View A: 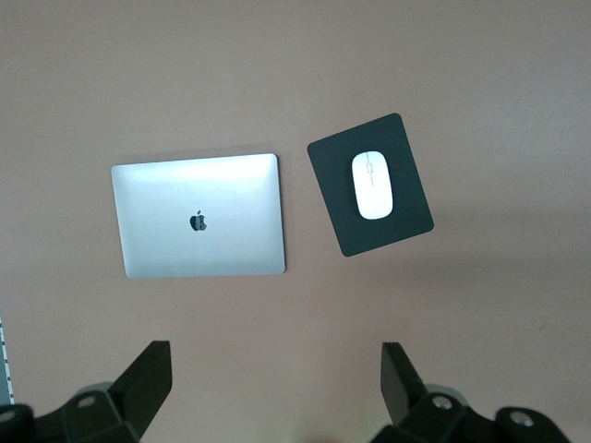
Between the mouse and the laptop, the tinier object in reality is the mouse.
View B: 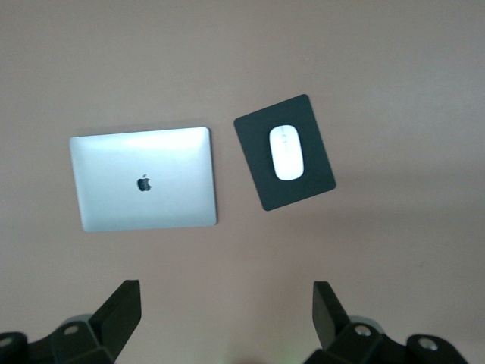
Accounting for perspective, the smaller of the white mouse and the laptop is the white mouse.
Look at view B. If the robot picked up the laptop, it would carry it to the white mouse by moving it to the right in the frame.
